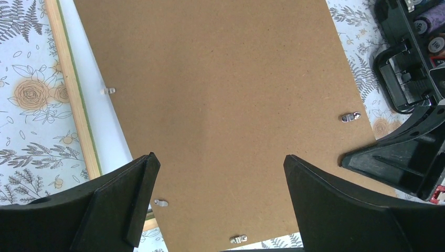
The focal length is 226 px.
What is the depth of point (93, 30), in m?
0.312
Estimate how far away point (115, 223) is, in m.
0.092
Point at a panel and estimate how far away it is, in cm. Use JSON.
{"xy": [225, 94], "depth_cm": 28.0}
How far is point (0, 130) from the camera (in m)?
0.301
